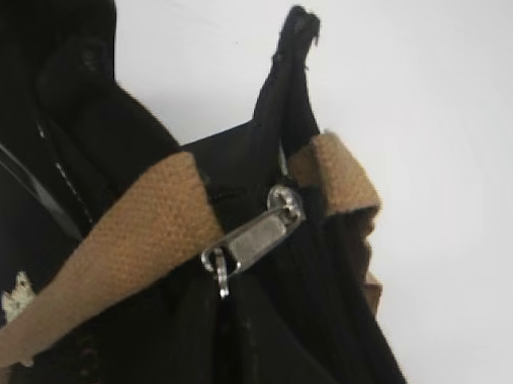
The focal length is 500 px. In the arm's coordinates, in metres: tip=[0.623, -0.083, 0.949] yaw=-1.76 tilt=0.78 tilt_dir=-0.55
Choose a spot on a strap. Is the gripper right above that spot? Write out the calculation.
Strap: pixel (130, 233)
Spot straight below the gripper: (119, 344)
Gap right in the picture ≈ -0.024 m (measured in the arm's xy plane; from this camera angle, the point appears right of the landing spot)
Gap up in the picture ≈ 0.020 m
Picture right, in the arm's axes = (cos(yaw), sin(yaw)) = (cos(-1.76), sin(-1.76)) = (-0.188, -0.982)
Picture up, in the arm's axes = (-sin(yaw), cos(yaw)) = (0.982, -0.188)
Move = gap right · picture right + gap up · picture up = -0.024 · (-0.188, -0.982) + 0.020 · (0.982, -0.188) = (0.024, 0.020) m
New position = tip + move = (0.623, -0.083) + (0.024, 0.020) = (0.647, -0.063) m
Length of the move = √(0.024² + 0.020²) = 0.031 m
Lined up (within 0.02 m)? 0.031 ≥ 0.02, so no
